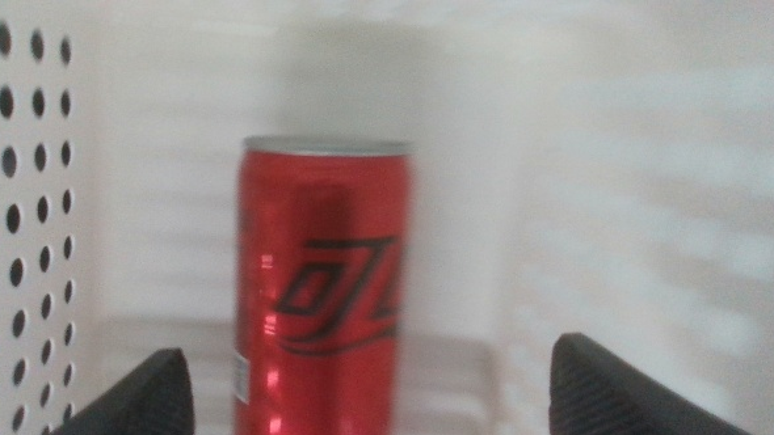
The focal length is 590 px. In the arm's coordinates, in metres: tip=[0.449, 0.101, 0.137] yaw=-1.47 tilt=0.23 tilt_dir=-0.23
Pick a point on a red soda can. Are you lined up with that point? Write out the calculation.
Red soda can: at (320, 315)
Where the gripper would land: (356, 307)
Error right in the image ≈ -0.010 m
Error up in the image ≈ -0.002 m
Image right, in the arm's axes = (cos(yaw), sin(yaw)) = (cos(-1.47), sin(-1.47)) = (0.101, -0.995)
Image up, in the arm's axes = (-sin(yaw), cos(yaw)) = (0.995, 0.101)
Move = error right × image right + error up × image up = -0.010 × (0.101, -0.995) + (-0.002) × (0.995, 0.101) = (-0.003, 0.010) m
Goal = tip + move = (0.449, 0.101) + (-0.003, 0.010) = (0.446, 0.111) m
Length of the move = √((-0.003)² + 0.010²) = 0.010 m
Lined up (within 0.02 m)? 0.010 < 0.02, so yes
